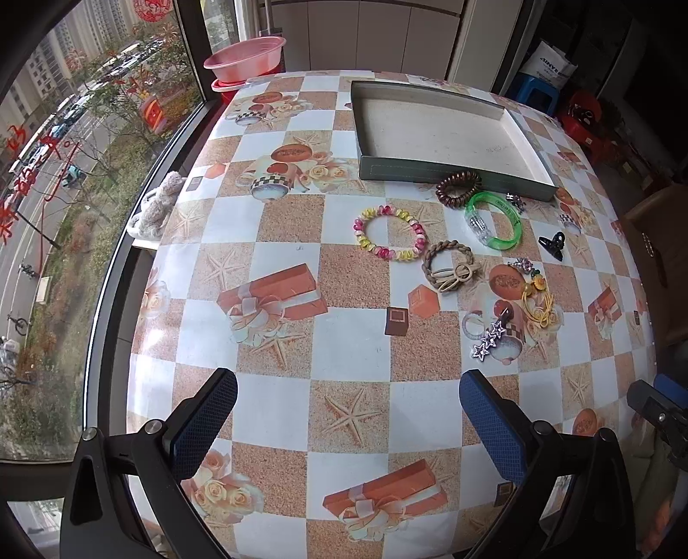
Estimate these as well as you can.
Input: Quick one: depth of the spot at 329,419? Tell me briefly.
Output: It's 199 millimeters away.
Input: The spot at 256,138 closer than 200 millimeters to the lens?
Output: no
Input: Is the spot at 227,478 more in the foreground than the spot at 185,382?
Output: yes
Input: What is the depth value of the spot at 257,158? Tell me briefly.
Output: 300 millimeters or so.
